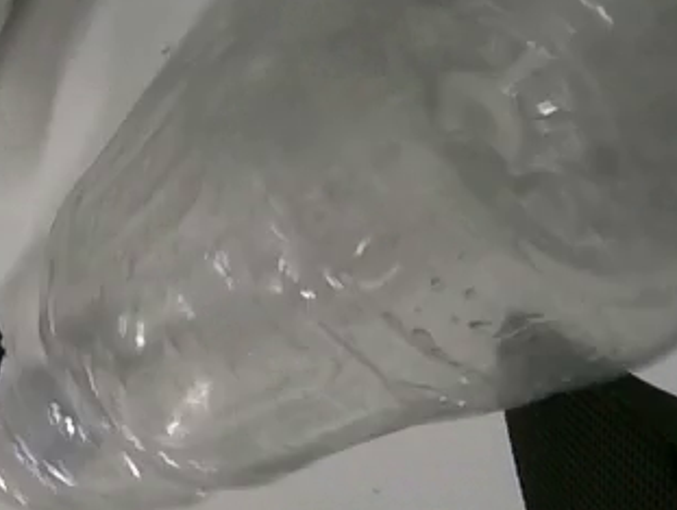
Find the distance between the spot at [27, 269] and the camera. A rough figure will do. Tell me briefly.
I'd estimate 9 inches.
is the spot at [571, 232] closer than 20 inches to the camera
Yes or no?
Yes
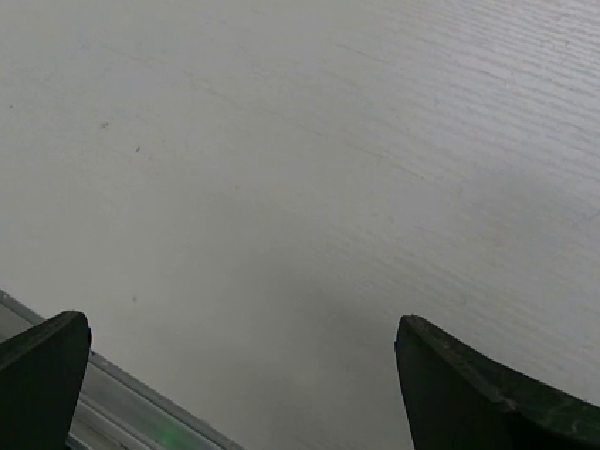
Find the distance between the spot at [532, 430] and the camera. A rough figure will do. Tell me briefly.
I'd estimate 3 inches.
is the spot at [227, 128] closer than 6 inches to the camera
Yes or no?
No
